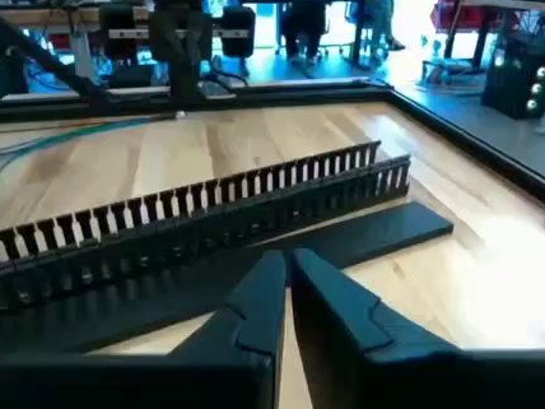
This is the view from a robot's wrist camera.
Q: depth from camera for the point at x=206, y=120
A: approximately 711 mm
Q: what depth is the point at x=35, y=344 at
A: approximately 272 mm
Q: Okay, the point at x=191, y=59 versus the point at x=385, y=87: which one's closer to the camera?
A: the point at x=191, y=59
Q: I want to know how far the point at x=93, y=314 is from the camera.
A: approximately 298 mm
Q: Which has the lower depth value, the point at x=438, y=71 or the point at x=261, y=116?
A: the point at x=261, y=116
